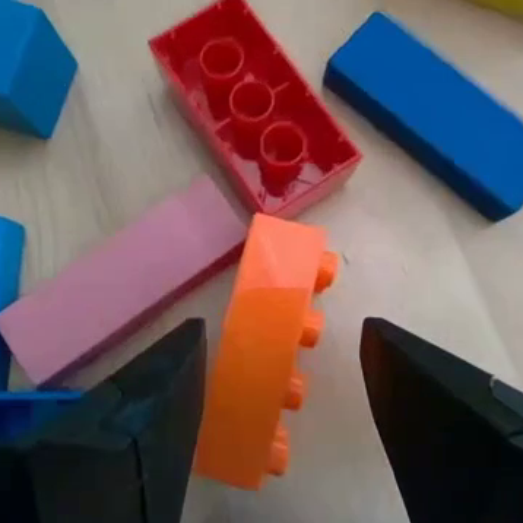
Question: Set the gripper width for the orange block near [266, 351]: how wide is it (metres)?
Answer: 0.019 metres

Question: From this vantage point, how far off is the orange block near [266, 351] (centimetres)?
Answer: 11.3 centimetres

